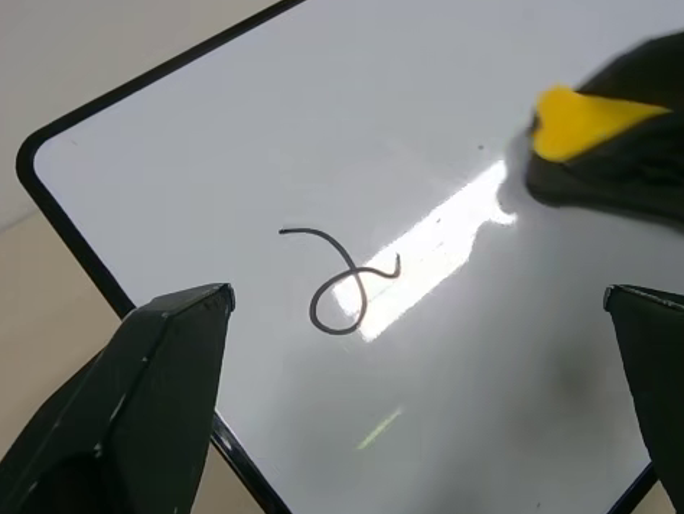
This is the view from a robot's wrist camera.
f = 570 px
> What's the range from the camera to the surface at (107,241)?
176 millimetres
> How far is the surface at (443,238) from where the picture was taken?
186 millimetres
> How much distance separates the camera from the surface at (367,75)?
205 millimetres
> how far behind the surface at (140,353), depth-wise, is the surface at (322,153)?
123 millimetres
